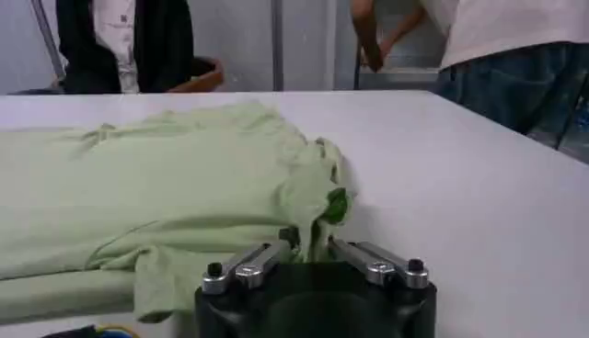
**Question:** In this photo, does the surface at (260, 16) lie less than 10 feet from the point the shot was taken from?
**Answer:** yes

